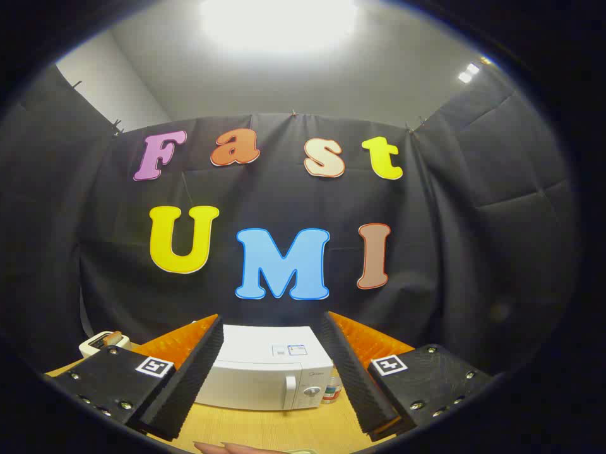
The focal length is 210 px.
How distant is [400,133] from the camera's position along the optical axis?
3.188ft

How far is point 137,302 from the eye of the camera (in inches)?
23.70

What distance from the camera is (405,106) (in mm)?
1710

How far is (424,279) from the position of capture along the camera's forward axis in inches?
29.47

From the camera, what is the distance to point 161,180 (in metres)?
0.74

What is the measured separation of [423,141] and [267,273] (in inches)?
43.43

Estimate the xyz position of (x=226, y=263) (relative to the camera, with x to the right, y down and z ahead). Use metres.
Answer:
(-0.275, 0.153, 0.699)

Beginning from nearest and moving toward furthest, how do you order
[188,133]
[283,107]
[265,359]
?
[265,359], [188,133], [283,107]

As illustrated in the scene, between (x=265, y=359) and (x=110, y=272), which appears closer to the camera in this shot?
(x=265, y=359)

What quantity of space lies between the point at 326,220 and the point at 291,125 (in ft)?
1.88

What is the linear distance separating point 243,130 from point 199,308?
36.20 inches

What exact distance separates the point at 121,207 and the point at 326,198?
90.8 cm

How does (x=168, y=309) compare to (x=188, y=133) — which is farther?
(x=188, y=133)

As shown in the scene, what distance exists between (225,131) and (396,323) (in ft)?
4.14

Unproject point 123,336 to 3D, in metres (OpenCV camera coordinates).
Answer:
(-0.599, 0.434, 0.401)

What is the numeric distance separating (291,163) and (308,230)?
0.33 m

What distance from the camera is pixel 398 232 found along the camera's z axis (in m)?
0.81

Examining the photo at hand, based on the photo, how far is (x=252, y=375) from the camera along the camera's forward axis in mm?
330

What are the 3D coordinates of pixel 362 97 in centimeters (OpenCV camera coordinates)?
(67.8, -154.9, 169.4)

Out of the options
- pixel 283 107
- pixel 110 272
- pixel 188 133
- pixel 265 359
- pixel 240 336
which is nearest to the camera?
pixel 265 359

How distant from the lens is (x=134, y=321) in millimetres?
579

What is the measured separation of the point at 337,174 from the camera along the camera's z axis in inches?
33.02

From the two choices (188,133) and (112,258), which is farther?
(188,133)
